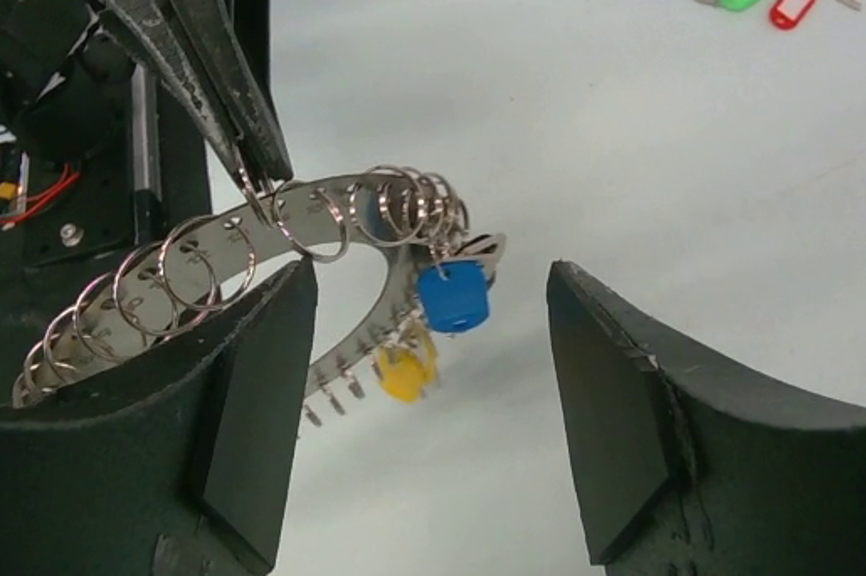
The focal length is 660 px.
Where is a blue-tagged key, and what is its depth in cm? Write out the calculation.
Location: (451, 294)
Opposite edges: (454, 261), (454, 333)
Span in pixels = 333 - 261 = 72 px
Actual span ≈ 2.0 cm
Depth = focal length * actual span / span in pixels = 660 * 2.0 / 72 = 18.3 cm
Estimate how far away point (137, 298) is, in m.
0.155
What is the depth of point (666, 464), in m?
0.073
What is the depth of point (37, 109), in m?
0.395
